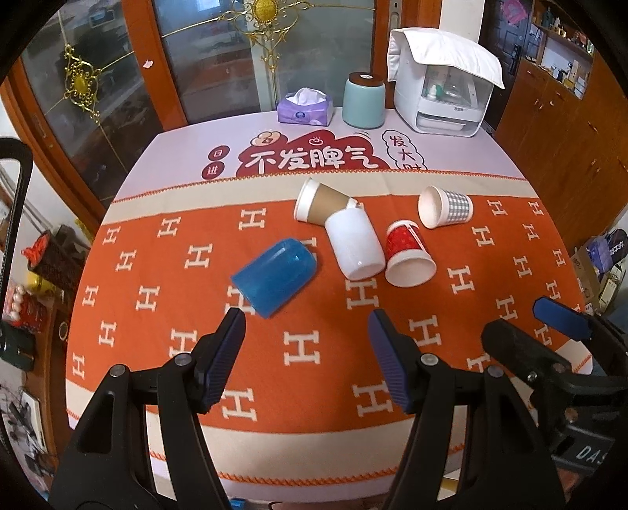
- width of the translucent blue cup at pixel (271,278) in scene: 2.7 in.
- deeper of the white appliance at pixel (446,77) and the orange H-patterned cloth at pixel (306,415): The white appliance.
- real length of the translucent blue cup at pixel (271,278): 4.1 in.
